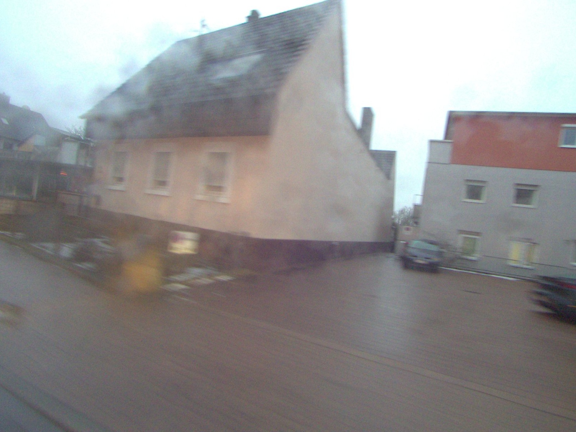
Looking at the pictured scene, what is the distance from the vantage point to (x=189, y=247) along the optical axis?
687cm

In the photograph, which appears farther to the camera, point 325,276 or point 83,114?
point 83,114

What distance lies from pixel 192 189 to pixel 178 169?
37.0 inches

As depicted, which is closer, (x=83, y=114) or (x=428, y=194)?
(x=83, y=114)

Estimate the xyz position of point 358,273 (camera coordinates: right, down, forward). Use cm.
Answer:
(238, 188, 1189)

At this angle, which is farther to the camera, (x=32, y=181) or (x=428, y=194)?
(x=32, y=181)

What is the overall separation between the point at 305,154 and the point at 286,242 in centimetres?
275

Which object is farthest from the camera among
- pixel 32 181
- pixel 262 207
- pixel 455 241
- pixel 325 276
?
pixel 32 181

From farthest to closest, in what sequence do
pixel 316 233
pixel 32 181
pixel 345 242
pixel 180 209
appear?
1. pixel 32 181
2. pixel 345 242
3. pixel 316 233
4. pixel 180 209

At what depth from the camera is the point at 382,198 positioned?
1094 inches

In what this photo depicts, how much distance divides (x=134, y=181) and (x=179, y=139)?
101 inches

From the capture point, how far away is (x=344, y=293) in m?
7.78

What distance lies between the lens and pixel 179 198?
35.6 ft

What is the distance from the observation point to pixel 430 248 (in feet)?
53.3

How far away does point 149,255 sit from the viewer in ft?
18.0

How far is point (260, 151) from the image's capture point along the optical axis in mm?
9122

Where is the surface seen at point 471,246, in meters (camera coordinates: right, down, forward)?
(12.15, 1.94, 23.26)

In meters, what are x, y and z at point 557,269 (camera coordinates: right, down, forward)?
(16.41, 3.13, 21.25)

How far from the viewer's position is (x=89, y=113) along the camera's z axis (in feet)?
43.7

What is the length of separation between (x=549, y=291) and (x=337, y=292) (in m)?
4.94

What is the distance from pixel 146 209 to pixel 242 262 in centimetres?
469

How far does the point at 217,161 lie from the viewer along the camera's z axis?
10.0 meters

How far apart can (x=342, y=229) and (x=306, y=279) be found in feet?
26.6
